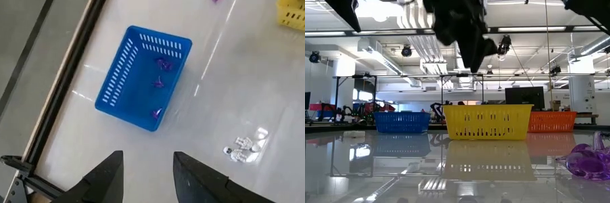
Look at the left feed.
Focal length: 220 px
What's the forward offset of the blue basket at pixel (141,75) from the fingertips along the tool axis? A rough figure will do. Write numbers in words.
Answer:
thirty-one centimetres
